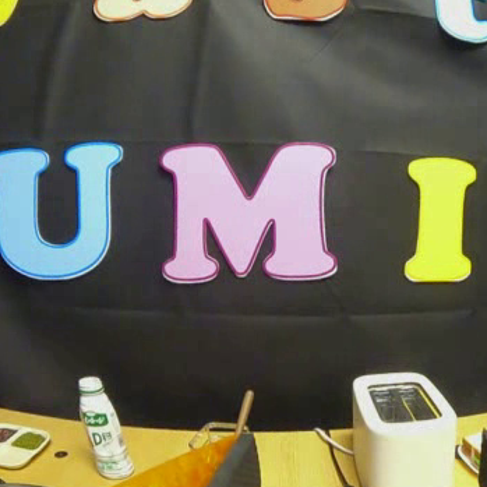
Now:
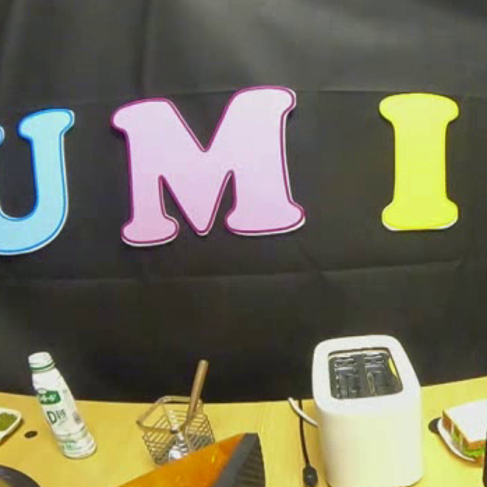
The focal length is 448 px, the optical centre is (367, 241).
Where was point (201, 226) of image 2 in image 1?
[240, 269]
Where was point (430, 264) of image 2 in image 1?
[444, 312]
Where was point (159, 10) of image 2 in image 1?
[210, 56]
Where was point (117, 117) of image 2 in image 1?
[166, 159]
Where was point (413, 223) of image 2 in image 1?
[432, 276]
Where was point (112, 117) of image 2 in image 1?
[161, 158]
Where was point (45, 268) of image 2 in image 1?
[80, 295]
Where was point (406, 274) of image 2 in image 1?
[423, 320]
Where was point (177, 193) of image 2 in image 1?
[220, 236]
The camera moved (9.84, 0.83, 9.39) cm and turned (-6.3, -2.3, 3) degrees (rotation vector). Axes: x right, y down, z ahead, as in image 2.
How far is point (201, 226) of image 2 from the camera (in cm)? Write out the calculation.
Same point in image 1: (240, 269)
Lens distortion: too large to triangulate
Estimated depth ≈ 86.0 cm
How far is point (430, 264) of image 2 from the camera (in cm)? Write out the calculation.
Same point in image 1: (444, 312)
Lens distortion: too large to triangulate
Estimated depth ≈ 98.3 cm
